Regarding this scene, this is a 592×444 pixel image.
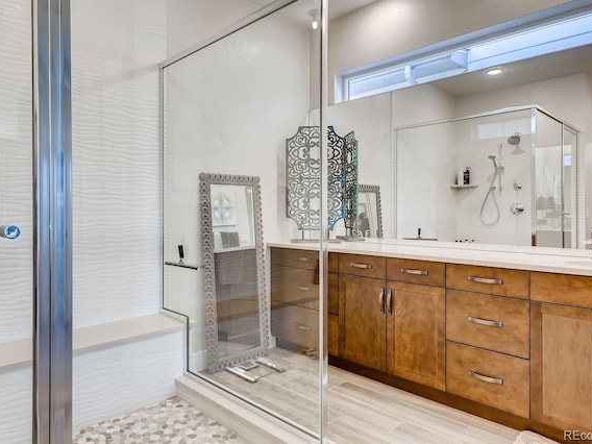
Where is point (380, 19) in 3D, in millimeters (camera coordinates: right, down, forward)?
(646, -1541, 2906)

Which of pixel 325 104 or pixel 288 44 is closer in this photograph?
pixel 325 104

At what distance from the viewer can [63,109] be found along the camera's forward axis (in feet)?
4.98

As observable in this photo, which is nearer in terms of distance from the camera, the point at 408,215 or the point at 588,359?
the point at 588,359

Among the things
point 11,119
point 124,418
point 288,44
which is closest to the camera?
point 11,119

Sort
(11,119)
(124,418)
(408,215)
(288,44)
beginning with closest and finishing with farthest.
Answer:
1. (11,119)
2. (124,418)
3. (288,44)
4. (408,215)

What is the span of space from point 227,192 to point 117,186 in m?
0.61

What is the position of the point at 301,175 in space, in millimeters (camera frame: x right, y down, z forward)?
(33, -263, 2168)

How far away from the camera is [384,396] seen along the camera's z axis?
234 centimetres

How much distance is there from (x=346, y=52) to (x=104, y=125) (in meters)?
2.12

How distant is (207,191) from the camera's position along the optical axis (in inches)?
91.0

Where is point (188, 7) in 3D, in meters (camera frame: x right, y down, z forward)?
(-0.67, -1.33, 2.37)

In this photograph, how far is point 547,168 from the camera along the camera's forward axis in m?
2.22

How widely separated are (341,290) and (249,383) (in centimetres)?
93

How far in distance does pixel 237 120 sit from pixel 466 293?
1658 millimetres

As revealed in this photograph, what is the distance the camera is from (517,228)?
2.31m

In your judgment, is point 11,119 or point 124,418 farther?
point 124,418

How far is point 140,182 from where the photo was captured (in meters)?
2.13

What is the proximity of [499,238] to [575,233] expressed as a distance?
0.38 metres

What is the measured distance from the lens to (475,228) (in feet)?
8.09

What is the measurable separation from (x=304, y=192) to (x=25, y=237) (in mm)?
1278

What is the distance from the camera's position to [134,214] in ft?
6.86

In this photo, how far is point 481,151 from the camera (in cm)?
246
